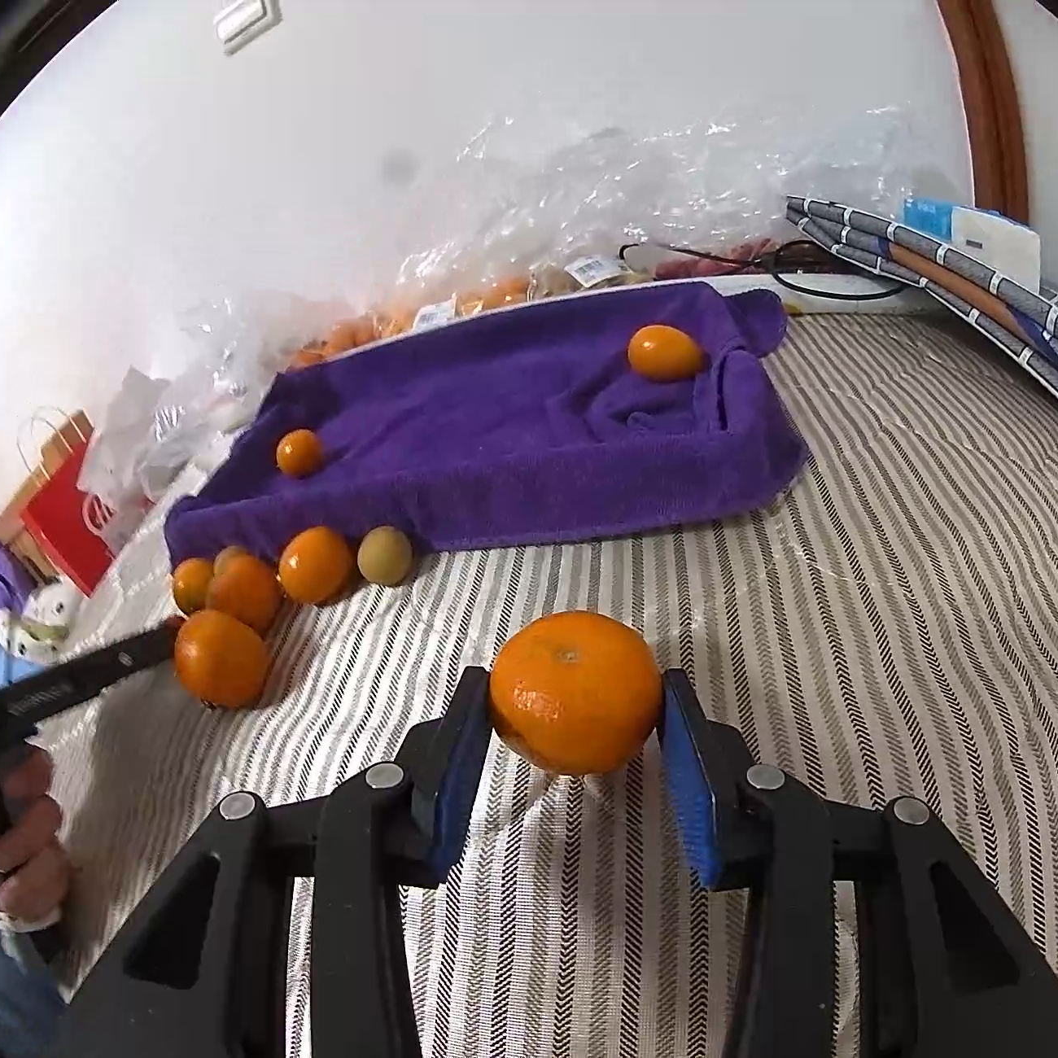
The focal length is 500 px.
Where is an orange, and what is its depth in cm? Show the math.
Position in the image: (575, 696)
Edges: (489, 693), (662, 693)
Size in the image = 662 - 489 = 173 px
Actual size ~ 3.8 cm
Depth = focal length * actual size / size in the image = 500 * 3.8 / 173 = 11.0 cm
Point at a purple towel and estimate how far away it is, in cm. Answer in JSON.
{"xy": [499, 427], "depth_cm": 27.1}
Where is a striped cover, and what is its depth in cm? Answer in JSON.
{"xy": [946, 622], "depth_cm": 13.0}
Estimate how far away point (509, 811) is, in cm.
12.5
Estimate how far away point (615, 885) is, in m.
0.105
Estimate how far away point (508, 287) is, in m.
0.412
